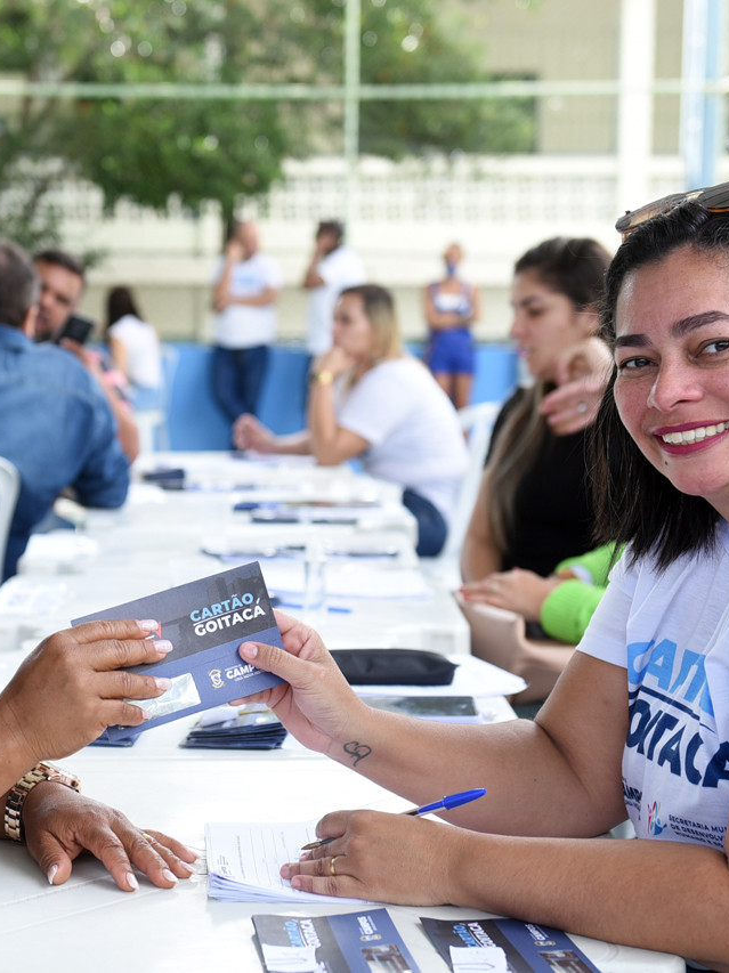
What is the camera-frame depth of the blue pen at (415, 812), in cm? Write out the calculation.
Opposite edges: (303, 846), (485, 791)
Real size across the view ≈ 23.6 cm
Size in pixels = √((485 - 303)² + (846 - 791)²) = 190 px
Focal length ≈ 1260 px
Depth = focal length × real size / size in pixels = 1260 × 23.6 / 190 = 156.5 cm
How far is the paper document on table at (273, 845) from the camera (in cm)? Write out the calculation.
Opposite edges: (206, 825), (369, 902)
Real size across the view ≈ 21.6 cm
Size in pixels = √((369 - 206)² + (902 - 825)²) = 180 px
Depth = focal length × real size / size in pixels = 1260 × 21.6 / 180 = 151.2 cm
